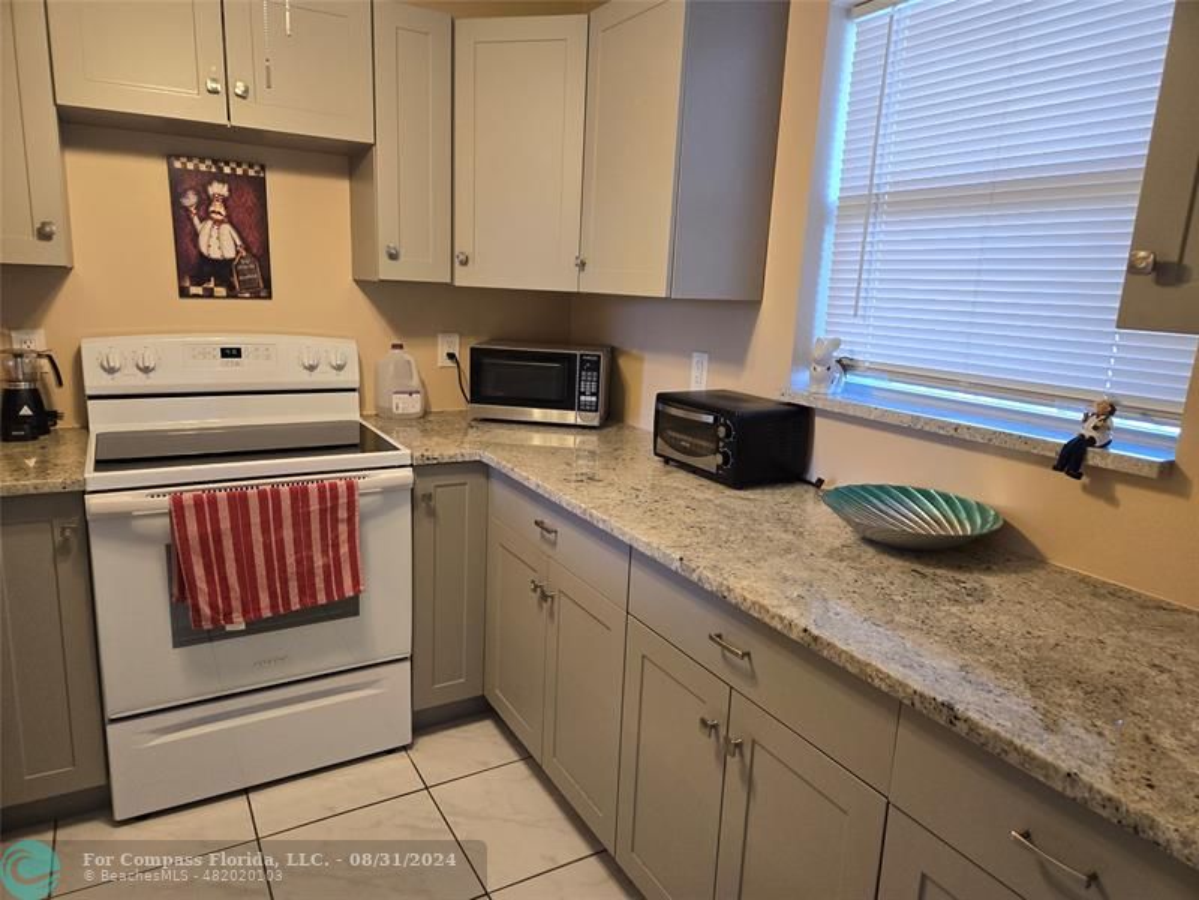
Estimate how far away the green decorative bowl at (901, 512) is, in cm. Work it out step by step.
Edges: (825, 504), (1003, 519)
Real size ≈ 37.8 cm
Size in the image = √((1003 - 825)² + (519 - 504)²) = 179 px
Focal length ≈ 750 px
Depth = focal length · real size / size in the image = 750 · 37.8 / 179 = 158.4 cm
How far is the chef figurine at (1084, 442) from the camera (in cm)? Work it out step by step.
Edges: (1114, 402), (1065, 475)
Real size ≈ 16.5 cm
Size in the image = √((1114 - 1065)² + (475 - 402)²) = 88 px
Depth = focal length · real size / size in the image = 750 · 16.5 / 88 = 140.6 cm
